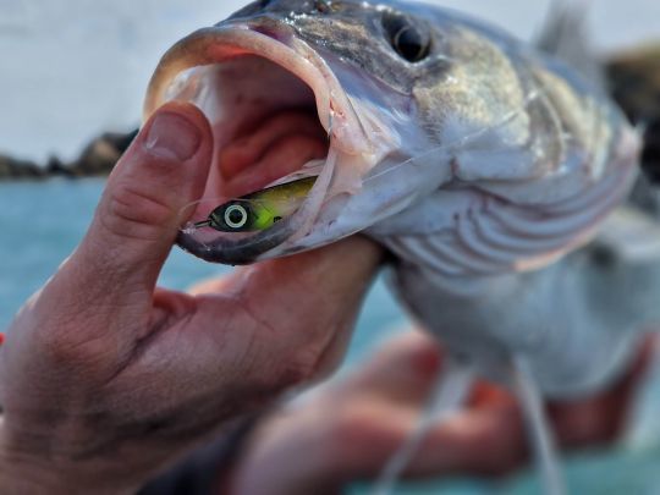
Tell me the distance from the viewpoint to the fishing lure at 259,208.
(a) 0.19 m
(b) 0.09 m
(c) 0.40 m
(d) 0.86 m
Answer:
(c) 0.40 m
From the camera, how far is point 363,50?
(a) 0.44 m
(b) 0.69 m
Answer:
(a) 0.44 m
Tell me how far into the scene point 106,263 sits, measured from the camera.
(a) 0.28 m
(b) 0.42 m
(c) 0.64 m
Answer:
(b) 0.42 m
